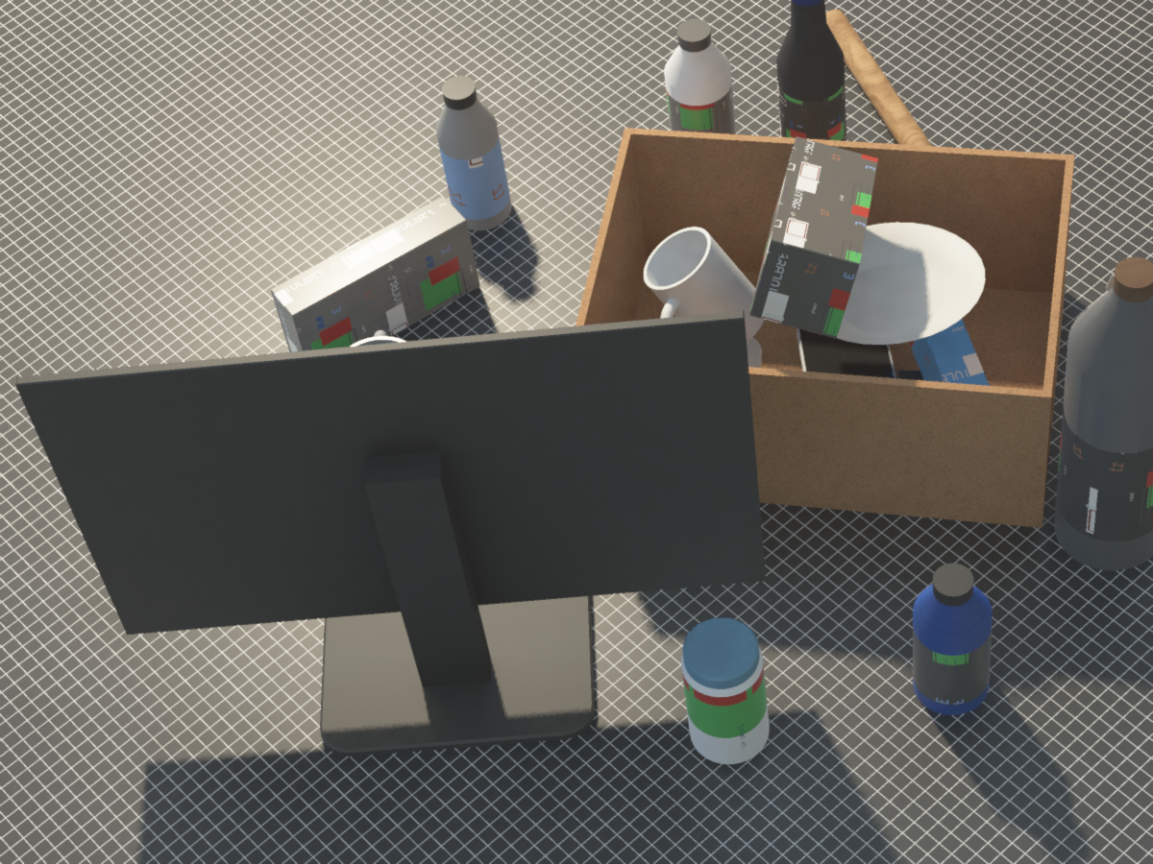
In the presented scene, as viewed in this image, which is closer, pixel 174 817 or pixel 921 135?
pixel 174 817

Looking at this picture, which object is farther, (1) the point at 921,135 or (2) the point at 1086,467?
(1) the point at 921,135

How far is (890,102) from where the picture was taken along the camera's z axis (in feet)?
7.600

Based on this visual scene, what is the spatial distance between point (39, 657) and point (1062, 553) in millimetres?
846

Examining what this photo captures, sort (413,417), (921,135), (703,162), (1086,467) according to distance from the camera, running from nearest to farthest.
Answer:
1. (413,417)
2. (1086,467)
3. (703,162)
4. (921,135)

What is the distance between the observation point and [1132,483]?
1.906 m

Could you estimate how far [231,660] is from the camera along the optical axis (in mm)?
2034

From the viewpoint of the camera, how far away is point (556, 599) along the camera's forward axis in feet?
6.644

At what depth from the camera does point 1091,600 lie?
1981 millimetres

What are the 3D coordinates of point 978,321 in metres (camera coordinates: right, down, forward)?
(0.352, -0.097, 2.170)

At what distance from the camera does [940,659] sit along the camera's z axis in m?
1.871

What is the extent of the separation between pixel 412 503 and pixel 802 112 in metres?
0.627

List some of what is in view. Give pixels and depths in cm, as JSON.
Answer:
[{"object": "bottle", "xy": [472, 156], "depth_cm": 223.0}, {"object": "box", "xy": [816, 238], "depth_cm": 192.0}]

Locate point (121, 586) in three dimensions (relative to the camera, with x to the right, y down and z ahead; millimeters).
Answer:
(-351, 119, 1911)

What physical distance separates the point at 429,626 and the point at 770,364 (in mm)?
430

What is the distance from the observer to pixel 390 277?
2184 millimetres

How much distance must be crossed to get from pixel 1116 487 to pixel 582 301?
448 mm

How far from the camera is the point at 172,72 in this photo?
2486 mm
